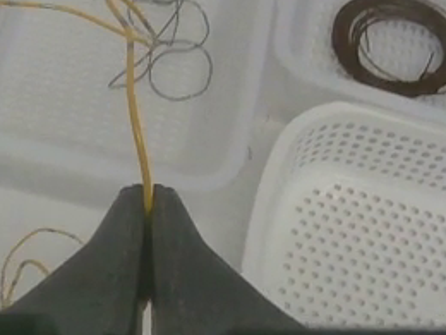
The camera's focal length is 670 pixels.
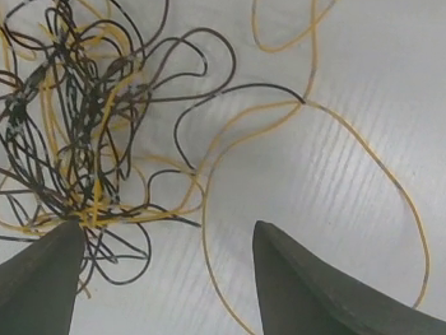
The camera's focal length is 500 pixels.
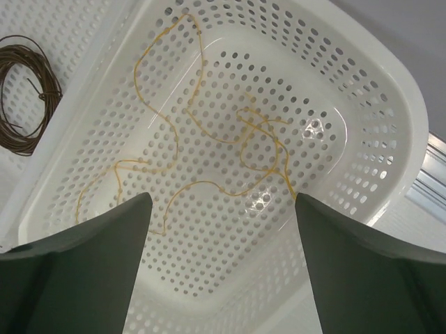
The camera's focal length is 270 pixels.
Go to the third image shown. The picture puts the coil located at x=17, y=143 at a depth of 352 millimetres.
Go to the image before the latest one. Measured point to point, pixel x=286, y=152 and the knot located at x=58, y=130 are 128 millimetres apart.
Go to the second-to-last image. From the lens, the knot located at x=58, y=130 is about 276 millimetres away.
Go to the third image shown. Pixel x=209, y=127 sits 298 millimetres from the camera.
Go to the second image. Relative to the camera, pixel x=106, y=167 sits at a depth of 277 millimetres.
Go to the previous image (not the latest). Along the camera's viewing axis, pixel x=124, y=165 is 277 millimetres out.
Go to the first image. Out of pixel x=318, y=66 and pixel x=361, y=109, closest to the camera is pixel x=361, y=109.
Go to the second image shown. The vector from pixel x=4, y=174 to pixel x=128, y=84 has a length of 91 millimetres.
